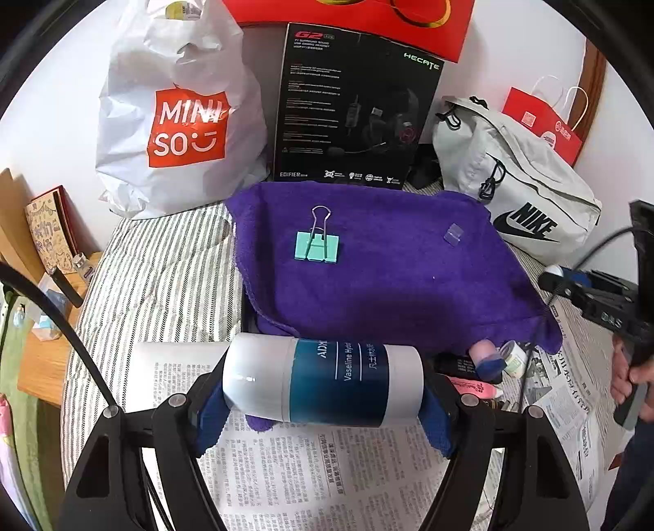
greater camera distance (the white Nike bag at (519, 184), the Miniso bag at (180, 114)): the white Nike bag
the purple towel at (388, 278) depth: 25.0 cm
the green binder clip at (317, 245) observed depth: 24.5 cm
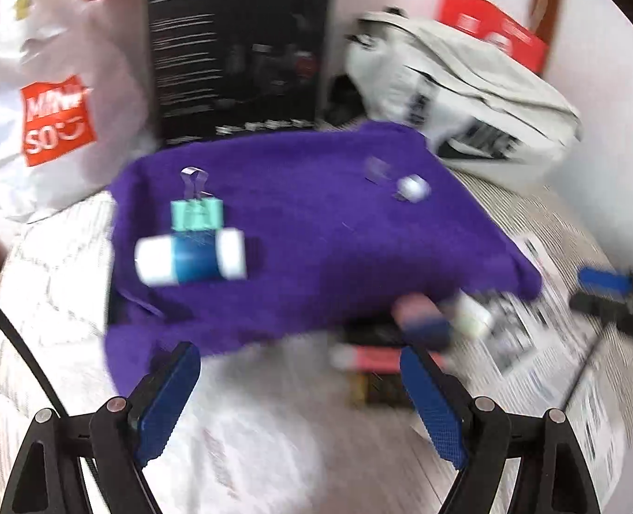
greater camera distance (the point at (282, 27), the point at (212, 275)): the point at (282, 27)
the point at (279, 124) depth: 34.7 cm
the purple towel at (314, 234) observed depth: 24.6 cm
